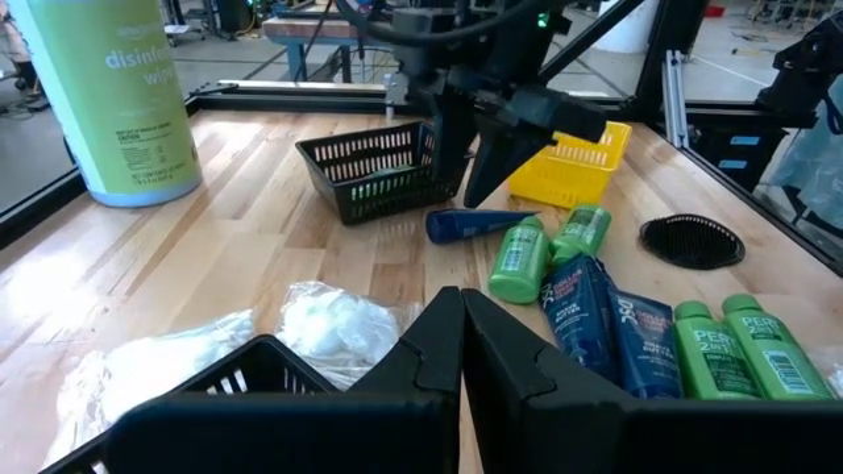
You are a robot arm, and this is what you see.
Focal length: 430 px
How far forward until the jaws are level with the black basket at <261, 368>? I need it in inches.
Something like 3.3 inches.
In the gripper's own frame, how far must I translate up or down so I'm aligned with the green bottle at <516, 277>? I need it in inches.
You'd move 3.0 inches down.
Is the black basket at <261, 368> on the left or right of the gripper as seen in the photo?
Left, judging by the image.
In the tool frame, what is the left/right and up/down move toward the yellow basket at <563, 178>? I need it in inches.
You'd move 5.1 inches right and 1.3 inches down.
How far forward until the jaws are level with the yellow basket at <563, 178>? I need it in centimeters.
It's 32.9 centimeters.
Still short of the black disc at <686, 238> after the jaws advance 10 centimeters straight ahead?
Yes
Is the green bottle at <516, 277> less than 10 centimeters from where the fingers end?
No
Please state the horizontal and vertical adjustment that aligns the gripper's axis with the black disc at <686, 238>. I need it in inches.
Move 9.3 inches right and 3.1 inches down.
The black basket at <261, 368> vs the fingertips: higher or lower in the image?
The black basket at <261, 368> is lower in the image.
